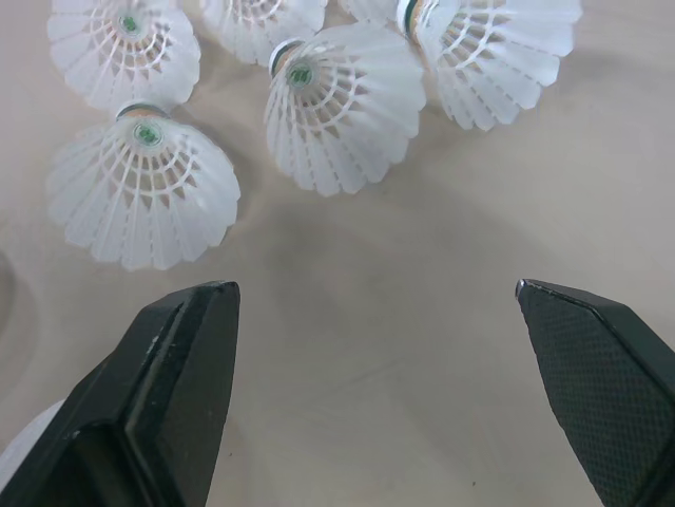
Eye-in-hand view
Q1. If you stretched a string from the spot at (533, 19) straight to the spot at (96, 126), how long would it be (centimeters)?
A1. 20 centimeters.

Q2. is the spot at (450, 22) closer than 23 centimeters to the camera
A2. Yes.

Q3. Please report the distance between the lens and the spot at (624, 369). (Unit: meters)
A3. 0.06 meters.

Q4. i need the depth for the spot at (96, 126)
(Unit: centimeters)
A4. 20 centimeters.

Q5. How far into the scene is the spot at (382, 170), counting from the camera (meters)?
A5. 0.16 meters.

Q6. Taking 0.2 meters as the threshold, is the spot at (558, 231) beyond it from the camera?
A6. No.

